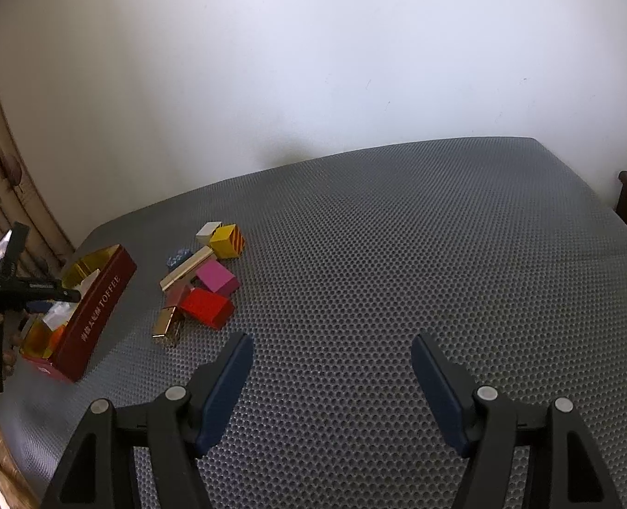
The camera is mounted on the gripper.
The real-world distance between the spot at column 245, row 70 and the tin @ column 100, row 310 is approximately 50 centimeters.
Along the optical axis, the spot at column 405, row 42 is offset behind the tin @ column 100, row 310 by 8 centimeters.
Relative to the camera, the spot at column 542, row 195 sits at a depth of 25 centimeters.
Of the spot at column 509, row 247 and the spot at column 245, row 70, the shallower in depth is the spot at column 509, row 247.
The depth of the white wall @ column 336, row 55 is 44 centimeters.
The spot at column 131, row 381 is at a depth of 23 centimeters.
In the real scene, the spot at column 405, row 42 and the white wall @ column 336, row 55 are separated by 13 centimeters, point to point.
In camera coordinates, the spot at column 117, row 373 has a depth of 24 centimeters.
